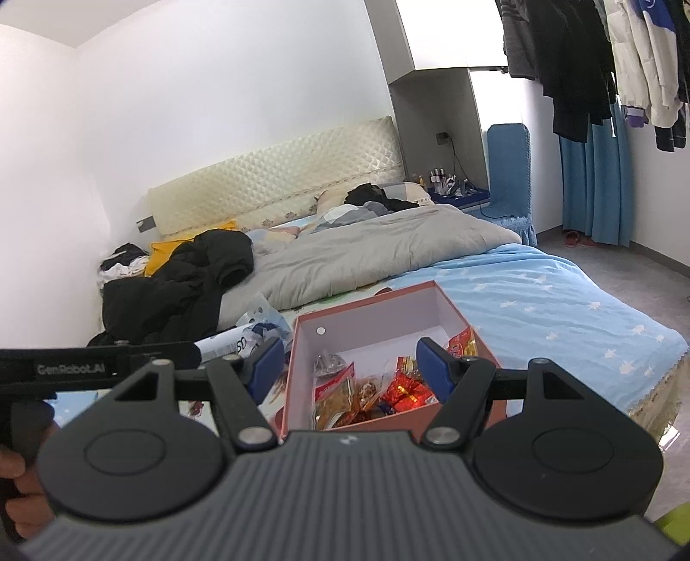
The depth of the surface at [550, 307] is 64.1 centimetres.
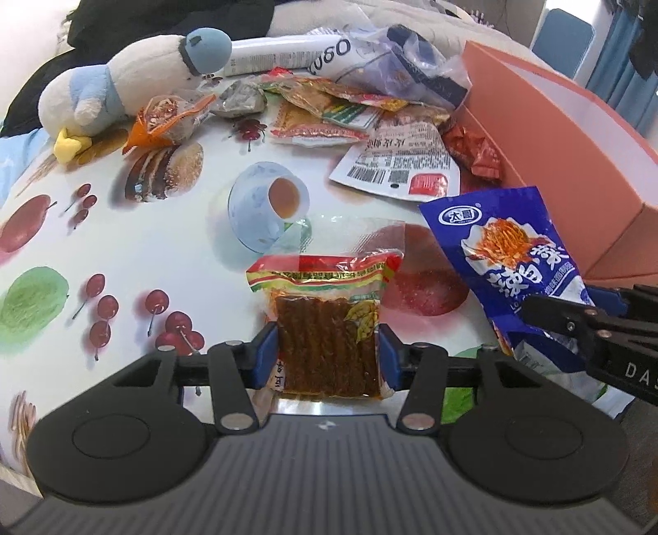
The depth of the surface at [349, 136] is 29.7 centimetres.
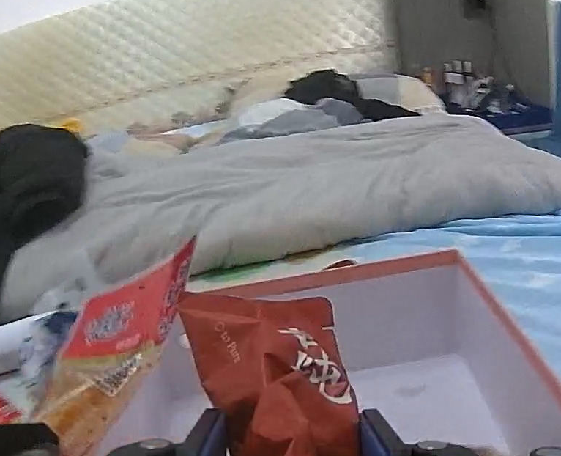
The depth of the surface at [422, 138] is 105.2 centimetres.
